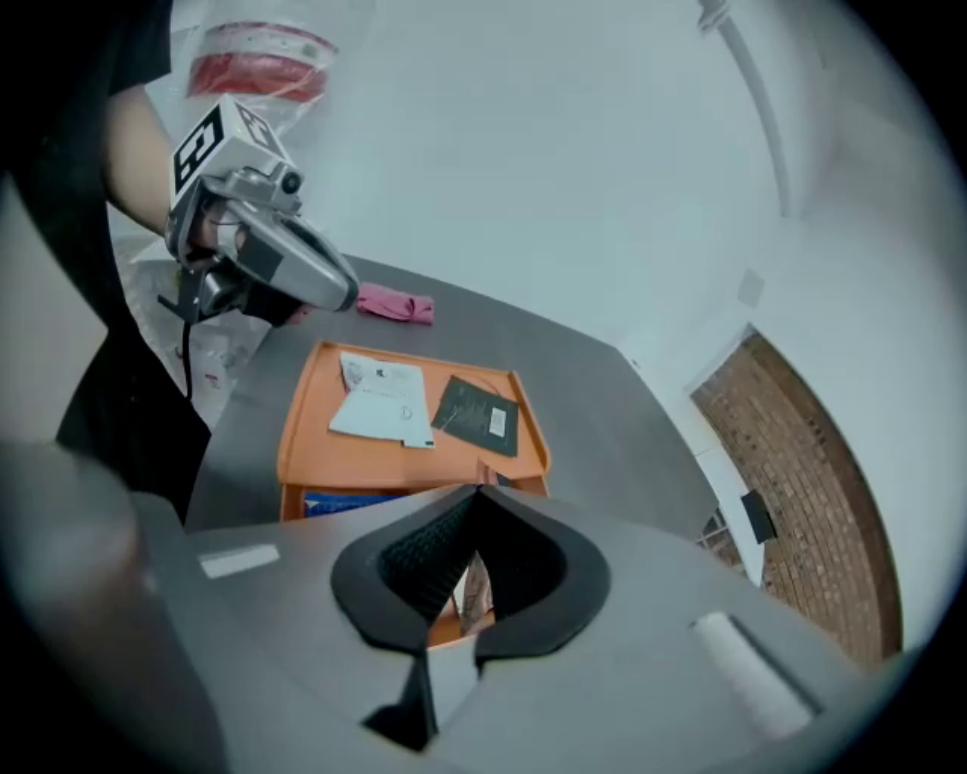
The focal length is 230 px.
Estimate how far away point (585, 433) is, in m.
0.42
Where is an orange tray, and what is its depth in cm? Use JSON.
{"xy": [301, 407], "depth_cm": 15.2}
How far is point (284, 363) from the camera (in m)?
0.24
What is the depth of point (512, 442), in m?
0.23
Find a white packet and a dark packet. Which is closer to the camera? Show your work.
White packet: pixel (378, 404), depth ~ 17.4 cm
Dark packet: pixel (481, 414), depth ~ 23.6 cm
Compare the depths: 17.4 < 23.6
Closer to the camera: white packet
